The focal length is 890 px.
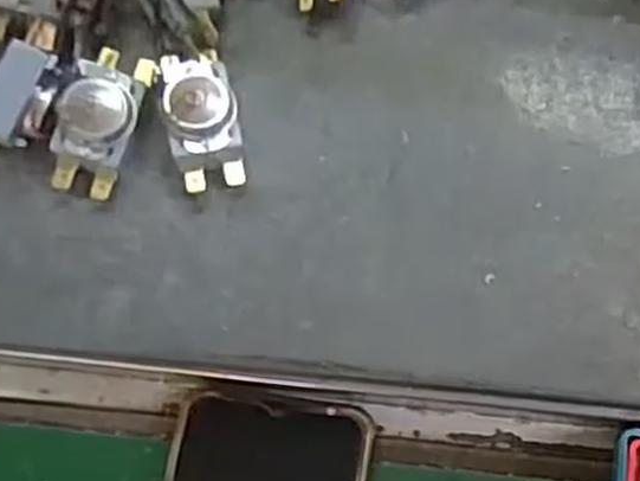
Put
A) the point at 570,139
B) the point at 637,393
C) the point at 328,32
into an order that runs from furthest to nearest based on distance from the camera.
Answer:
the point at 328,32, the point at 570,139, the point at 637,393

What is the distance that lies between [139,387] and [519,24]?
21.7 cm

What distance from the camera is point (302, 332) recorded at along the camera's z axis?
34.5cm

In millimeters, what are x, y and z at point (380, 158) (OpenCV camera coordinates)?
(25, -33, 361)

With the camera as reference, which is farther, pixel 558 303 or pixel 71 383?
pixel 71 383

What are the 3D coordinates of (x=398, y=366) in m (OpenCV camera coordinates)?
(0.029, 0.047, 0.334)

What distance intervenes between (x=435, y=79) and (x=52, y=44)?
150 mm

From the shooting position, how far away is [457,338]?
1.095ft

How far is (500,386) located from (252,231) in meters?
0.115

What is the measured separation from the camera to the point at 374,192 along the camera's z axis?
1.171 feet

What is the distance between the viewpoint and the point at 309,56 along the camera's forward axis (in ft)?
1.246

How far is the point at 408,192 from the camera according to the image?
35.4 cm

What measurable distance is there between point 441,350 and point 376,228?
5.5cm

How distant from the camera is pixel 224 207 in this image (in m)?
0.367

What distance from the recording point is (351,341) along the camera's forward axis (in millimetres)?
339

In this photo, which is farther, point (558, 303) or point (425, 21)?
point (425, 21)

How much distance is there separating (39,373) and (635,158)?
10.21 inches

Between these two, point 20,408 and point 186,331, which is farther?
point 20,408

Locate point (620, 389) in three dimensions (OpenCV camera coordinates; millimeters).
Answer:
(110, 55, 314)

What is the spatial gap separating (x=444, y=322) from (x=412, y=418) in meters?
0.046

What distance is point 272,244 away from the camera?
36.0 centimetres

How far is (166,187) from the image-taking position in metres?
0.374

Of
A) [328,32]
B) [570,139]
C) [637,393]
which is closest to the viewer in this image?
[637,393]
